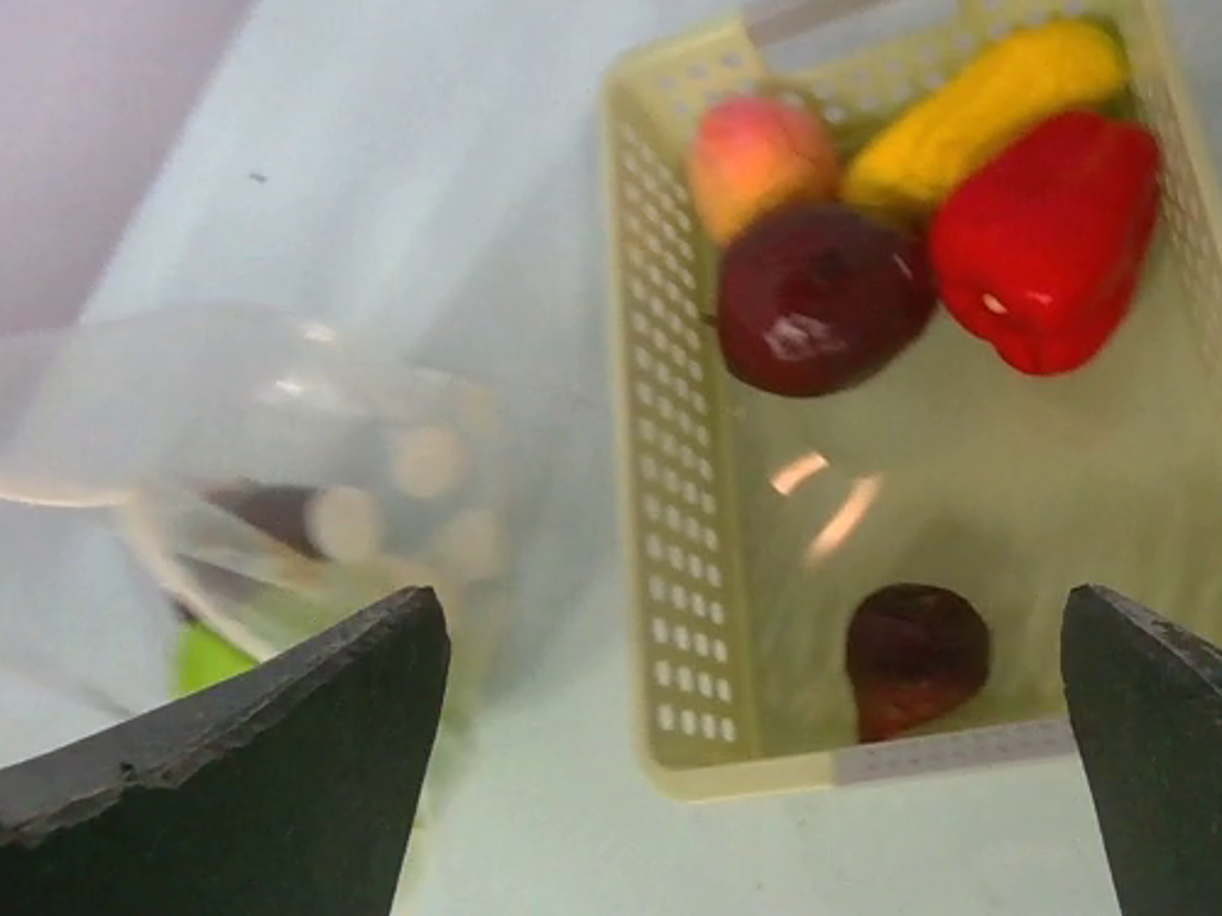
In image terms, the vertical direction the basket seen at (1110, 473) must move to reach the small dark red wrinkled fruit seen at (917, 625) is down.
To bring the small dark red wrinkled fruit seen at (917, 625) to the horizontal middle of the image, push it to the left.
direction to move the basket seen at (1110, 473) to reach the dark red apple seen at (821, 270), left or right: left
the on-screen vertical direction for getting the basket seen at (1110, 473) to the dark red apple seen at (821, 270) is up
